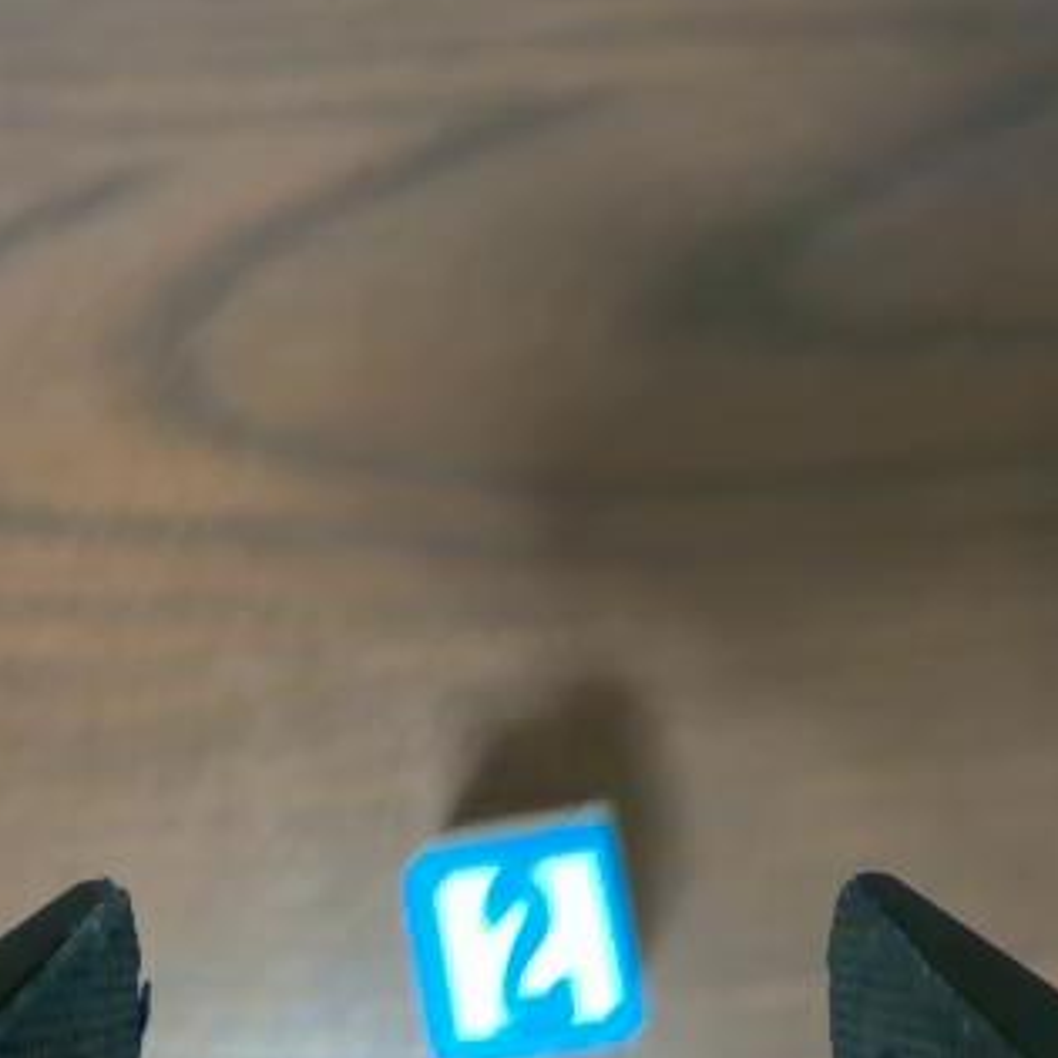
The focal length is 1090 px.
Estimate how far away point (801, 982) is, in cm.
17.3
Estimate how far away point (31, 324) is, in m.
0.209
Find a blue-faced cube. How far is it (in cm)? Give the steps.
Location: (522, 925)
Edges: (505, 823), (543, 1055)
Apparent size = √((543 − 505)² + (1055 − 823)²) = 235 px
Actual size ≈ 3.2 cm
Distance from the camera = focal length × actual size ÷ apparent size = 1090 × 3.2 ÷ 235 = 14.8 cm
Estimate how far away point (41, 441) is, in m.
0.205
